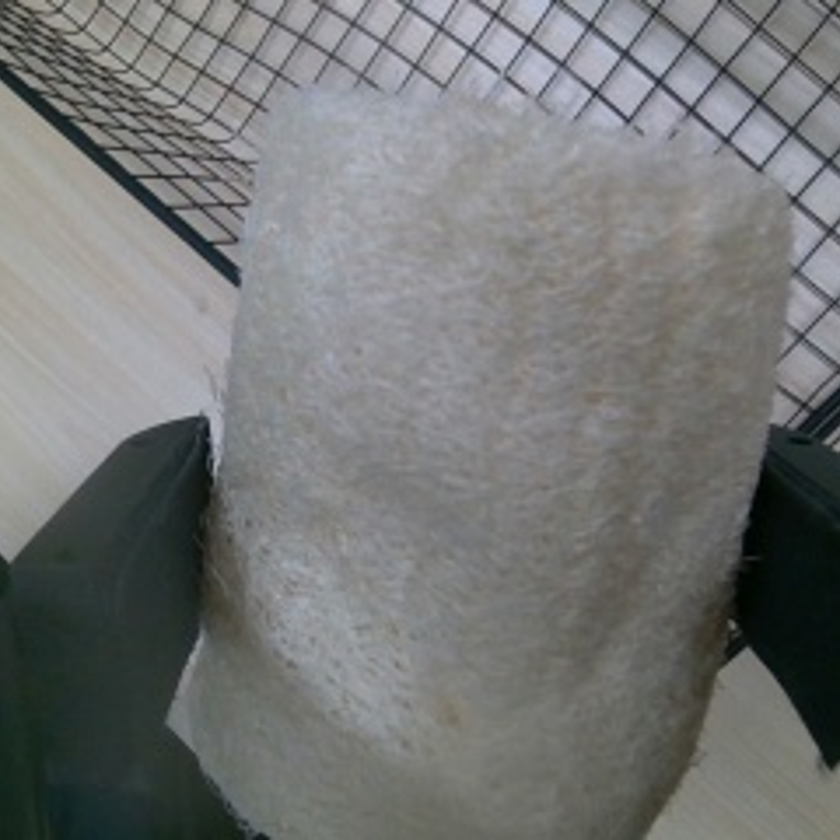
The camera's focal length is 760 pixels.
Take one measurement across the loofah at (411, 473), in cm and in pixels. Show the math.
Actual span: about 5.5 cm
Opposite edges: (221, 444), (743, 524)
Apparent span = sqrt((743 - 221)^2 + (524 - 444)^2) = 528 px
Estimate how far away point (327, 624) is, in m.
0.074
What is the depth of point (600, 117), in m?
0.221
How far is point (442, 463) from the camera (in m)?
0.067
